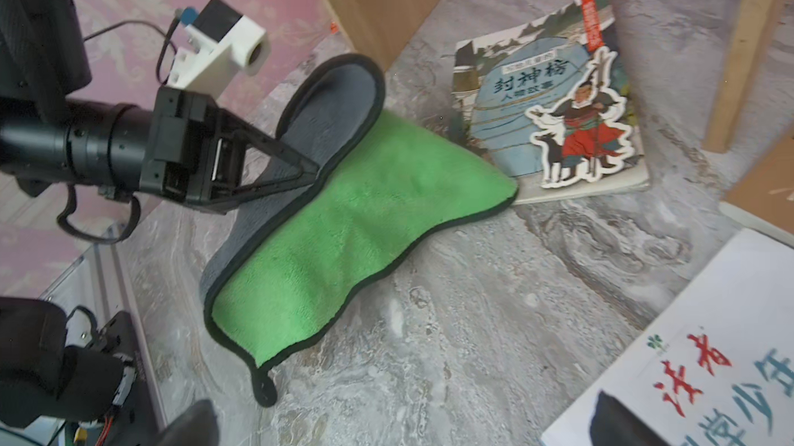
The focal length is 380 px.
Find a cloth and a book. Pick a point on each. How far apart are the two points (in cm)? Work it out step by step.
Cloth: pixel (360, 230), depth ≈ 30.2 cm
Book: pixel (554, 107), depth ≈ 36.5 cm
Offset in the image plane ≈ 21.0 cm
Depth offset = 36.5 - 30.2 = 6.3 cm
Distance = sqrt(offset in the image plane^2 + depth offset^2) = sqrt(21.0^2 + 6.3^2) = 21.9 cm
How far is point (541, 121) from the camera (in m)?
0.364
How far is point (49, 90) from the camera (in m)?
0.231
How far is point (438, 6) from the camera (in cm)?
56.9
